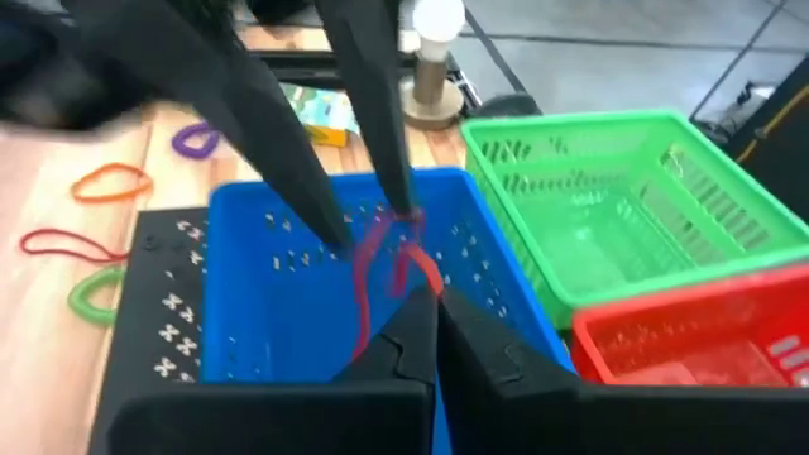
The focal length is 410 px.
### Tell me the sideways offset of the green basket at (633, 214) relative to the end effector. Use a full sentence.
The sideways correction needed to align the end effector with the green basket at (633, 214) is 14.6 centimeters right.

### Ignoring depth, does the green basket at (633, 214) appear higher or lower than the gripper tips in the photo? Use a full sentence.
In the photo, the green basket at (633, 214) appears higher than the gripper tips.

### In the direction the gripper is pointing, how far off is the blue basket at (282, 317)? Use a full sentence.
Along the tool axis, the blue basket at (282, 317) sits beyond the tool tip by 6.8 centimeters.

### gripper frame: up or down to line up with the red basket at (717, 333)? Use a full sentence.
In the gripper's own frame, pointing straight at the red basket at (717, 333) requires the gripper to move down.

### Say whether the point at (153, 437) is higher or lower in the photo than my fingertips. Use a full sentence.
The point at (153, 437) is lower in the photo.

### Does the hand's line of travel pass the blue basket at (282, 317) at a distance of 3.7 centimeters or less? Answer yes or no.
No.

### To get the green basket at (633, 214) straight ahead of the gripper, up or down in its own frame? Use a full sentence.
To aim directly at the green basket at (633, 214), the end effector must shift, in its own frame, down.

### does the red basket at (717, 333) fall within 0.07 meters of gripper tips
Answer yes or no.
No.

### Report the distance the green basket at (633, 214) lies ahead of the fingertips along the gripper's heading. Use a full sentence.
Along the gripper's pointing direction, the green basket at (633, 214) lies ahead of the fingertips by 16.5 centimeters.

